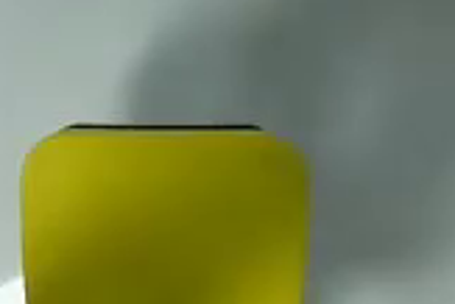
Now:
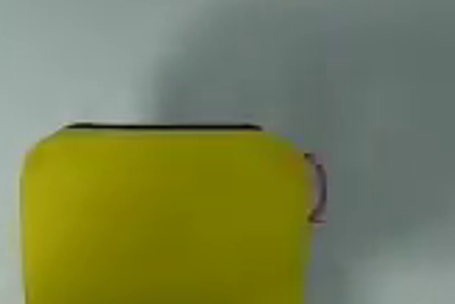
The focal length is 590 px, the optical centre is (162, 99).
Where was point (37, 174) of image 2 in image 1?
moved
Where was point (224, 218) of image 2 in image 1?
moved
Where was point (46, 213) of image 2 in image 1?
moved
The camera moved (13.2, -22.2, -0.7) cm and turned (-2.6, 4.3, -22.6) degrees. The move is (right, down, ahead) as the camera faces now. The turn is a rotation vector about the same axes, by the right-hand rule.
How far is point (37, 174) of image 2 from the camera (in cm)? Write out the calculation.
Match in image 1: it moved, so can't triangulate
Estimated depth ≈ 9.1 cm
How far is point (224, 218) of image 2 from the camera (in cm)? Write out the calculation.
Match in image 1: it moved, so can't triangulate
Estimated depth ≈ 9.1 cm
